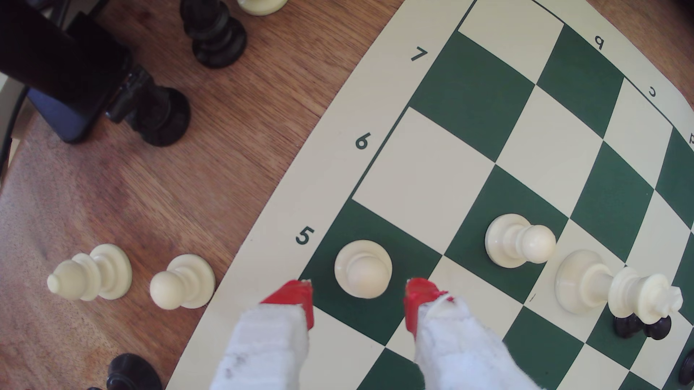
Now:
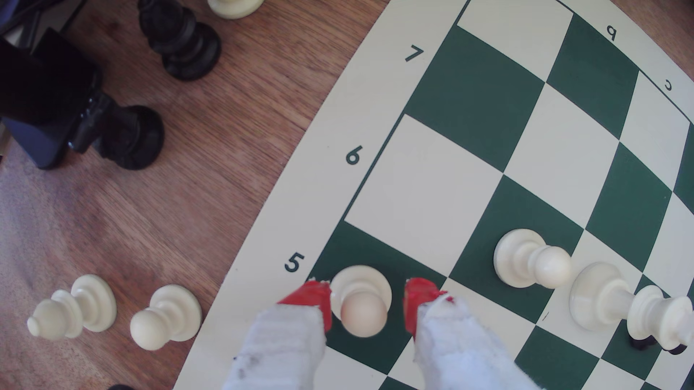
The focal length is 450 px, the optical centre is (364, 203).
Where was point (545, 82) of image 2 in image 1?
[536, 85]
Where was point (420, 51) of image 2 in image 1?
[424, 52]
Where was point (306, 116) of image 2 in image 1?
[321, 104]
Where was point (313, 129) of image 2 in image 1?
[327, 116]
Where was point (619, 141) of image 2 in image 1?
[603, 140]
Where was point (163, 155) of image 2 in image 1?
[188, 134]
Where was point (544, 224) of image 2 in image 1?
[532, 211]
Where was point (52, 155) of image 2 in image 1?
[80, 130]
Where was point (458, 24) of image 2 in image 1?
[459, 30]
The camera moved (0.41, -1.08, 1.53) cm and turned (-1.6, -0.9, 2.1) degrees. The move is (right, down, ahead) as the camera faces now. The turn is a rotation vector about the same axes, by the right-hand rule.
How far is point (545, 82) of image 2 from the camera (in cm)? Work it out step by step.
Same point in image 1: (536, 85)
Lens distortion: too large to triangulate
Depth ≈ 13.9 cm
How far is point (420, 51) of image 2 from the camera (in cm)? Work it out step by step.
Same point in image 1: (424, 52)
Lens distortion: too large to triangulate
Depth ≈ 13.6 cm
